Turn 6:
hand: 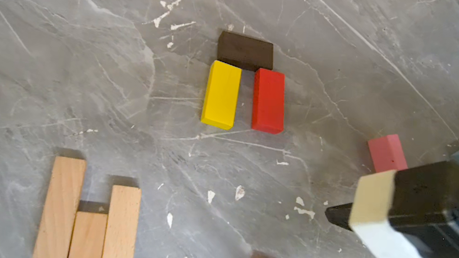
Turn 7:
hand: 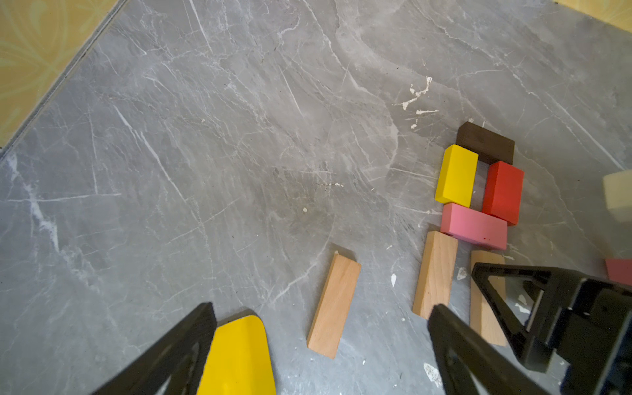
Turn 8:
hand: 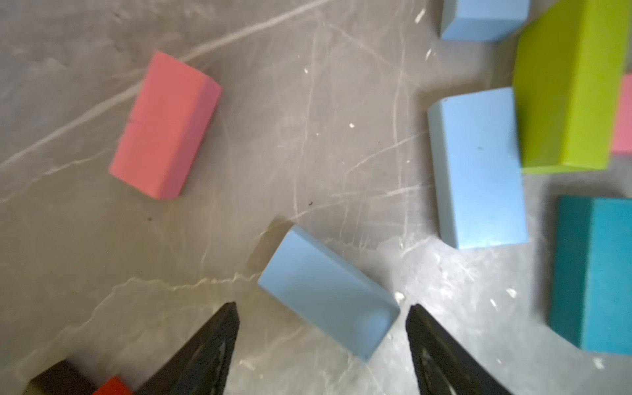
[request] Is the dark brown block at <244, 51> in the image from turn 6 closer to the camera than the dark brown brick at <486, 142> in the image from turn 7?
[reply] no
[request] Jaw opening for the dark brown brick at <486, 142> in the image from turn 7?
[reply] 3.4 centimeters
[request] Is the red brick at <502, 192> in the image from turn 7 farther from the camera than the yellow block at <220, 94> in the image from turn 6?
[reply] no
